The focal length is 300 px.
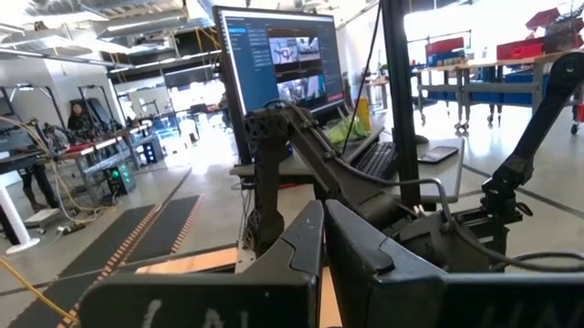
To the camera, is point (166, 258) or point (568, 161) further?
point (568, 161)

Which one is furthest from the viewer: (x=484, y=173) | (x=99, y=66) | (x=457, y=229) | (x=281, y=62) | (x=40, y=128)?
(x=99, y=66)

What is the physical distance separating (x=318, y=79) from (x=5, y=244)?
4.219 metres

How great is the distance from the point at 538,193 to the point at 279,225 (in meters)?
2.744

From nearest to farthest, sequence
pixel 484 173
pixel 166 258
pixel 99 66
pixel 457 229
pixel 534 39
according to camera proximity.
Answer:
pixel 457 229
pixel 166 258
pixel 484 173
pixel 534 39
pixel 99 66

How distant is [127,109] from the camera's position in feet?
17.866

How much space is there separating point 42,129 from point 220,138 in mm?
2719

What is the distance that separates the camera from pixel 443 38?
15.682ft

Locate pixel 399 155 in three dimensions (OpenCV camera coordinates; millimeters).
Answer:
(232, -26, 654)

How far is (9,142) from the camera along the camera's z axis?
3375mm

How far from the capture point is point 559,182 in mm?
2569

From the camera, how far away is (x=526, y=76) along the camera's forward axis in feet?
11.255

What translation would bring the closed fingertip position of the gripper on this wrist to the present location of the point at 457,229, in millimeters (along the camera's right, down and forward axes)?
(162, 46, 199)

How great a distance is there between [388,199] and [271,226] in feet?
1.102

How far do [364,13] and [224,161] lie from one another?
3.588 metres

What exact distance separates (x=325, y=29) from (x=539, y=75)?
3222 mm

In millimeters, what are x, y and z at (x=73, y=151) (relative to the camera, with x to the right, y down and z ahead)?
(-3059, -214, 4047)

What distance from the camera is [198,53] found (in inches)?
223.25

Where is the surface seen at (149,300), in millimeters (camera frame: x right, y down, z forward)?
(-17, 16, 34)

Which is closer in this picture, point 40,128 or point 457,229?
point 457,229

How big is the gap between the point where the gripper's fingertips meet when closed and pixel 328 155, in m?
0.320

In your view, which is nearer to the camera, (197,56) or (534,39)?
(534,39)

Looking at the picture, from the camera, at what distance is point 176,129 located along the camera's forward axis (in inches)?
222.80

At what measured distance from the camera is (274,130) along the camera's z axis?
0.475 m

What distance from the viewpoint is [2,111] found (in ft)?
13.177

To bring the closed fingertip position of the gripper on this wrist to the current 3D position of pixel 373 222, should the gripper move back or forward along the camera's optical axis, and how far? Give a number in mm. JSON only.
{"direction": "forward", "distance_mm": 259}

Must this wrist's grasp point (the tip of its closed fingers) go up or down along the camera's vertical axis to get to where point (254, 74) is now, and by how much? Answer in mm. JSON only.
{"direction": "up", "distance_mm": 329}
